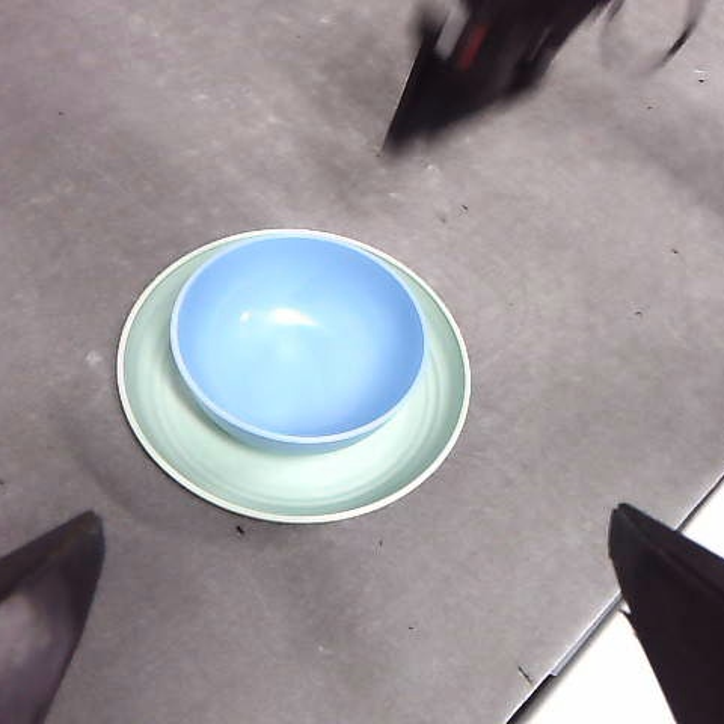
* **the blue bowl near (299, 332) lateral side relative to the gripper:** left
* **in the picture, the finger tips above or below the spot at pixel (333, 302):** below
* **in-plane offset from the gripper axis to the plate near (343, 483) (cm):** 1.0 to the left, then 12.0 down
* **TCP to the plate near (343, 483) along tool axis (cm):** 21.9
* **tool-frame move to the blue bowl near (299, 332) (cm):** 3.8 to the left, then 5.8 down, then 29.4 forward
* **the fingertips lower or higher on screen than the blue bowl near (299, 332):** lower
